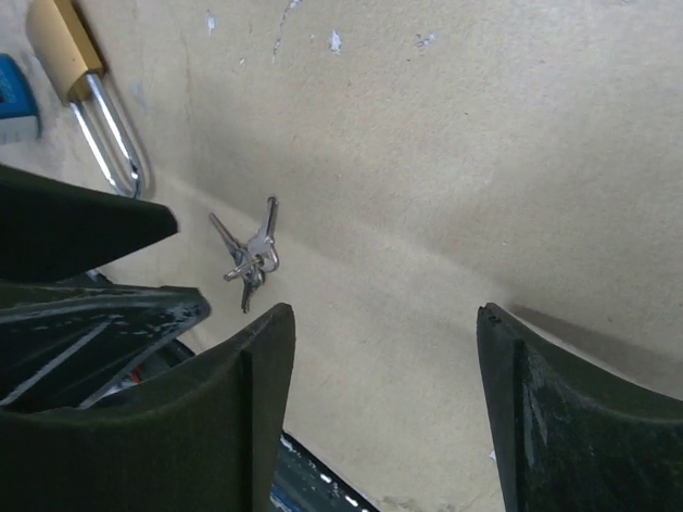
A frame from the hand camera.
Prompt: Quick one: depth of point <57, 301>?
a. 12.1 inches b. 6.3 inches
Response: b

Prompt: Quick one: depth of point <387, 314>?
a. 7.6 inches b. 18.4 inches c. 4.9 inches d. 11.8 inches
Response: a

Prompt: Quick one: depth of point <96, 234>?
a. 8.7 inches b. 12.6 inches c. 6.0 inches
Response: a

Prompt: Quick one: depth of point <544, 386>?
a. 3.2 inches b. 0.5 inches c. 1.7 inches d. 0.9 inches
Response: a

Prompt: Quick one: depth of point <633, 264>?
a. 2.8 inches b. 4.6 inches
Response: b

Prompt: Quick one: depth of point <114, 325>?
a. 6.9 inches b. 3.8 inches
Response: a

